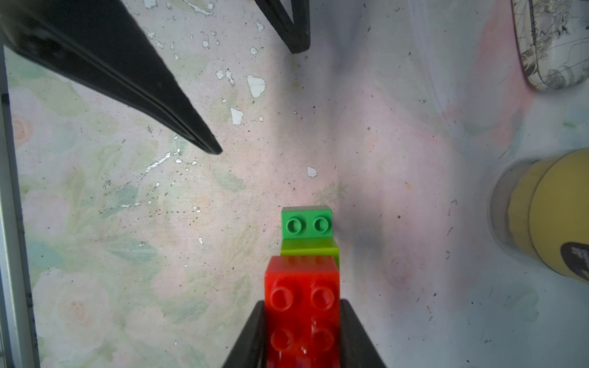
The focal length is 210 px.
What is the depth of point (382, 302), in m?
0.240
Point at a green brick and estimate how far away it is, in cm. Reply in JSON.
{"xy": [307, 221], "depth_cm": 11.0}
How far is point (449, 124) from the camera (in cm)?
23.1
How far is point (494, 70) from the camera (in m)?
0.229
